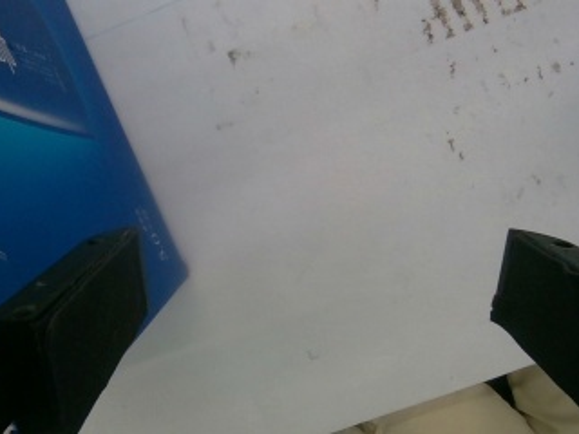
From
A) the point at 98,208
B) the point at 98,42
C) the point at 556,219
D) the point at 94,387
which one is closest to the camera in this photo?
the point at 94,387

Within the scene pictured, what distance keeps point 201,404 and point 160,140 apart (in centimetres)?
18.1

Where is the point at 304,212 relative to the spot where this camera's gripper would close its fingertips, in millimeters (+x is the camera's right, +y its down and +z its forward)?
(3, -10, 137)

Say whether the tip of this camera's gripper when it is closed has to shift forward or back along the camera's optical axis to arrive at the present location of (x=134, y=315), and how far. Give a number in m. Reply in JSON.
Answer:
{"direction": "back", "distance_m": 0.026}

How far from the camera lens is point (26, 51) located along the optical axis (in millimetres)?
160

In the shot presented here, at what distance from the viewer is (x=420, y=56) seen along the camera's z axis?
0.237 m

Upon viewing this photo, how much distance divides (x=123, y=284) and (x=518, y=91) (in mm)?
254

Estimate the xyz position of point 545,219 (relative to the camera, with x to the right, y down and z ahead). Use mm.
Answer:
(165, 2, 255)

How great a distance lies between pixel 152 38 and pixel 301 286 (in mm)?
178

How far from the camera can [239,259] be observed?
254 millimetres

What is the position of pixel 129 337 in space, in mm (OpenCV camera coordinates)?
(-36, 27, 86)

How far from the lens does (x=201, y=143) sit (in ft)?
0.795

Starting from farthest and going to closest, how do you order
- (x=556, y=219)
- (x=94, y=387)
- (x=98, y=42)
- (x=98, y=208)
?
1. (x=556, y=219)
2. (x=98, y=42)
3. (x=98, y=208)
4. (x=94, y=387)

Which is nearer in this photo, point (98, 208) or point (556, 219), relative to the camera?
point (98, 208)

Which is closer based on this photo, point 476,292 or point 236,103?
point 236,103

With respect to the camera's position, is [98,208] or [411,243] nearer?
[98,208]

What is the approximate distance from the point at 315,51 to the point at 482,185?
0.438ft

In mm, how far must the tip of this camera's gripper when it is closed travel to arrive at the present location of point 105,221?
109

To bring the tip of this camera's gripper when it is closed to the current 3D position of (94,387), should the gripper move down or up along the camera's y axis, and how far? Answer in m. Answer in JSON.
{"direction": "down", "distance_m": 0.024}

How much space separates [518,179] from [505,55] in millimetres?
77

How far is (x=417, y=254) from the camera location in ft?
0.842

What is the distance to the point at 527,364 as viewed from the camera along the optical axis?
0.271m

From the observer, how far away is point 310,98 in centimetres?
24.0

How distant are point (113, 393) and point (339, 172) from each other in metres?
0.214

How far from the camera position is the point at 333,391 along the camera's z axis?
0.887 feet

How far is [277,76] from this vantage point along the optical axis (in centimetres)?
23.7

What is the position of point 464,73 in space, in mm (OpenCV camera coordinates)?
(106, -87, 240)
